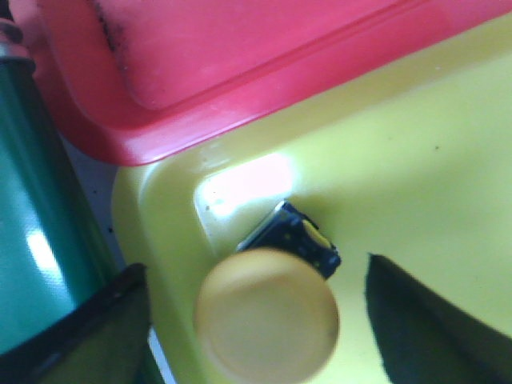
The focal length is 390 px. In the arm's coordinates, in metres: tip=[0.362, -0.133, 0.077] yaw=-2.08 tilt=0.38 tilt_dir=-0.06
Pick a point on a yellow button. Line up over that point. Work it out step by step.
Yellow button: at (269, 312)
Going straight down, the gripper lands at: (260, 289)
Gap right in the picture ~ 0.005 m
Gap up in the picture ~ -0.001 m
Picture right, in the arm's axes = (cos(yaw), sin(yaw)) = (cos(-2.08), sin(-2.08)) = (-0.487, -0.873)
Picture up, in the arm's axes = (-sin(yaw), cos(yaw)) = (0.873, -0.487)
Move = gap right * picture right + gap up * picture up = 0.005 * (-0.487, -0.873) + (-0.001) * (0.873, -0.487) = (-0.003, -0.004) m
Goal = tip + move = (0.362, -0.133) + (-0.003, -0.004) = (0.359, -0.137) m
Length of the move = sqrt((-0.003)**2 + (-0.004)**2) = 0.005 m
Lined up already (within 0.02 m)? 0.005 < 0.02, so yes
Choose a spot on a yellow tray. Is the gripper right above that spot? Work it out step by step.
Yellow tray: at (415, 160)
Going straight down, the gripper lands at: (260, 289)
Gap right in the picture ~ 0.056 m
Gap up in the picture ~ 0.038 m
Picture right, in the arm's axes = (cos(yaw), sin(yaw)) = (cos(-2.08), sin(-2.08)) = (-0.487, -0.873)
Picture up, in the arm's axes = (-sin(yaw), cos(yaw)) = (0.873, -0.487)
Move = gap right * picture right + gap up * picture up = 0.056 * (-0.487, -0.873) + 0.038 * (0.873, -0.487) = (0.006, -0.067) m
Goal = tip + move = (0.362, -0.133) + (0.006, -0.067) = (0.368, -0.200) m
Length of the move = sqrt(0.006**2 + (-0.067)**2) = 0.067 m
Lined up (within 0.02 m)? 0.067 >= 0.02, so no
